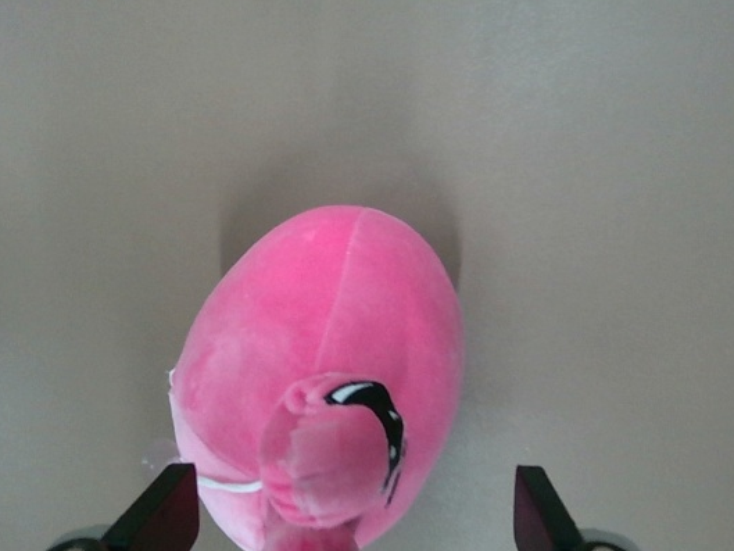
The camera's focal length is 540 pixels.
Query: How far does pixel (x=555, y=158) sit from pixel (x=630, y=405)? (in cm) Leave out the unit.
Result: 16.7
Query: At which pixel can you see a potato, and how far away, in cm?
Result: Potato not visible.
Query: How far apart, point to point, are pixel (x=83, y=160) and pixel (x=386, y=233)? (in cm) Leave out the unit.
Result: 23.0
Query: Measure the straight-line distance from the toy at (x=317, y=357) to pixel (x=715, y=421). (in cm) Leave out the unit.
Result: 27.5
